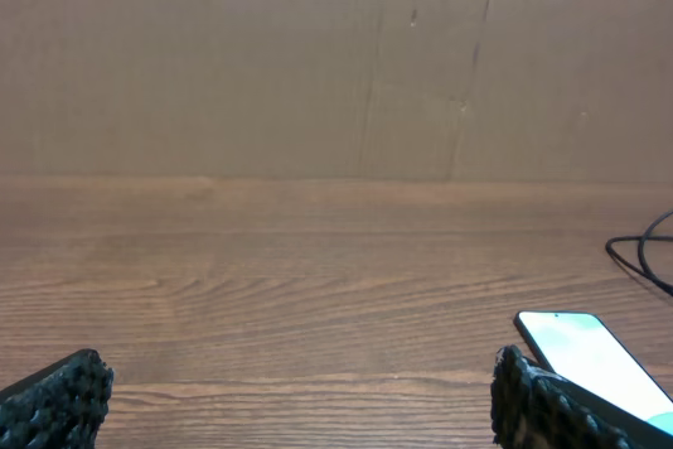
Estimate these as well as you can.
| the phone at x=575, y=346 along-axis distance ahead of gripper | 189 millimetres |
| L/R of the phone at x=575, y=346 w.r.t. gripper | right |
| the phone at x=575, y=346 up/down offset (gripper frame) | down: 164 millimetres |
